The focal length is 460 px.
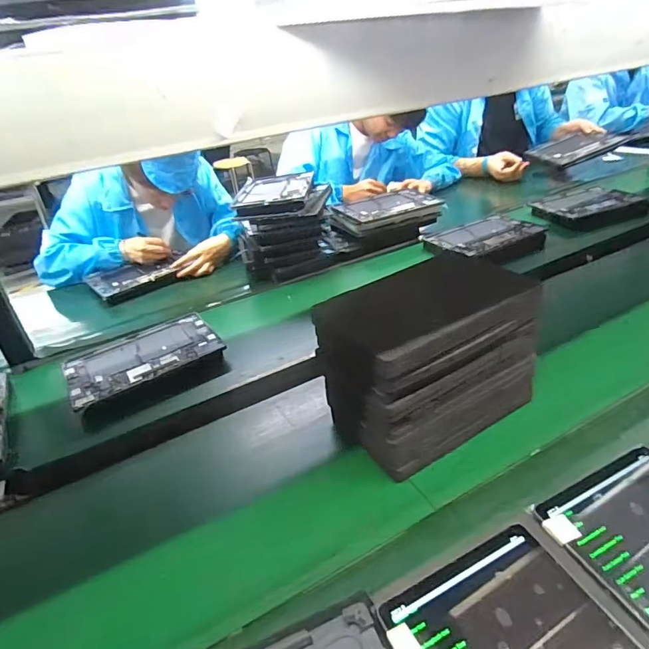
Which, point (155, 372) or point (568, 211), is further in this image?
point (568, 211)

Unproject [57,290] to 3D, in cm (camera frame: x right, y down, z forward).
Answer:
(-71.8, -9.0, 122.9)

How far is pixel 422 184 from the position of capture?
1.489 meters

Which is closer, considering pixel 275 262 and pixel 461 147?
pixel 275 262

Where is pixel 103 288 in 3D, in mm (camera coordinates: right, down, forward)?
(-532, -86, 1098)

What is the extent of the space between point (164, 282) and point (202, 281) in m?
0.091

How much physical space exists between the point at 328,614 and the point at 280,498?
193 millimetres

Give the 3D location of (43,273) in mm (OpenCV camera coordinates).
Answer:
(-735, -133, 1196)

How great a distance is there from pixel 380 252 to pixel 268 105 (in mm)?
890

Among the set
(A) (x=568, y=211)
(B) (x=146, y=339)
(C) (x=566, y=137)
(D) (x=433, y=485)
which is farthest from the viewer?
(C) (x=566, y=137)

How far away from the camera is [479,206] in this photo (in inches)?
67.74

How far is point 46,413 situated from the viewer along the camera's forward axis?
32.23 inches

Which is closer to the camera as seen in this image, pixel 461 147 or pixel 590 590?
pixel 590 590

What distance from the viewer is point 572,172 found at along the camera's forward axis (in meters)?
1.752

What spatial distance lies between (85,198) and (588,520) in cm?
131.3

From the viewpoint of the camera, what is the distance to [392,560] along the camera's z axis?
0.453m

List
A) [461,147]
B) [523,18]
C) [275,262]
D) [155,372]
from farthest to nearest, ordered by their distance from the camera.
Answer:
[461,147] > [275,262] > [155,372] > [523,18]

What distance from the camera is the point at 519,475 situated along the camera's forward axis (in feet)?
1.763

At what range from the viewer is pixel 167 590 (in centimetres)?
48.9

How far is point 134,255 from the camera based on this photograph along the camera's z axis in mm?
1202

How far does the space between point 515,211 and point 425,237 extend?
30.6 cm

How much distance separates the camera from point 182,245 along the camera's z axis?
136.6 cm

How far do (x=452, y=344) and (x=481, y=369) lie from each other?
0.082m
